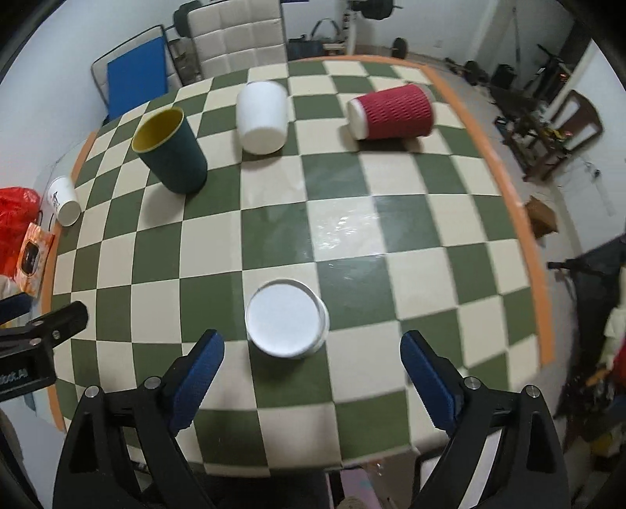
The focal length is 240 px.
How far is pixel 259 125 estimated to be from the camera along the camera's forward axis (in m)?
0.249

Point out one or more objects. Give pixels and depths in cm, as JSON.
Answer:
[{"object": "dark green cup", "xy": [169, 150], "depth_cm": 20.4}, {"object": "checkered tablecloth", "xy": [353, 242], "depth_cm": 27.0}, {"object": "small white cup", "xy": [287, 324], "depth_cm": 16.0}, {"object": "red ribbed cup", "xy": [392, 112], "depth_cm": 25.5}, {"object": "plain white cup", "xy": [262, 116], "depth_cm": 25.0}]

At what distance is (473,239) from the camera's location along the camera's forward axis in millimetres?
274

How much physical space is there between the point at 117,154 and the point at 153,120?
23.2cm

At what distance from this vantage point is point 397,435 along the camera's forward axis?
0.207 m

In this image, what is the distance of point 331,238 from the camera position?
0.271m

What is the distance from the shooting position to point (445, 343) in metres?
0.237

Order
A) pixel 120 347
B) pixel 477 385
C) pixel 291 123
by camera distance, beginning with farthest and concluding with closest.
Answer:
pixel 291 123, pixel 120 347, pixel 477 385

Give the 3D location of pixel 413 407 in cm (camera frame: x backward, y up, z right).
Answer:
(-21.7, -15.8, 11.4)

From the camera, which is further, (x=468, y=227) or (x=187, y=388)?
(x=468, y=227)

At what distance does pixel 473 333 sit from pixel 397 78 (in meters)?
0.508

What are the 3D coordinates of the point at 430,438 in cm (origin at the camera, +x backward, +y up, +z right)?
(-20.3, -20.3, 14.1)

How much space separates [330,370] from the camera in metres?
0.231

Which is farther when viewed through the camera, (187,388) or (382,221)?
(382,221)

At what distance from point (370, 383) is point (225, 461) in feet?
0.634

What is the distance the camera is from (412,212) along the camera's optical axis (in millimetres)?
282

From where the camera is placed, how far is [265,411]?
8.55 inches

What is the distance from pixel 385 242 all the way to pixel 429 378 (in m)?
0.206
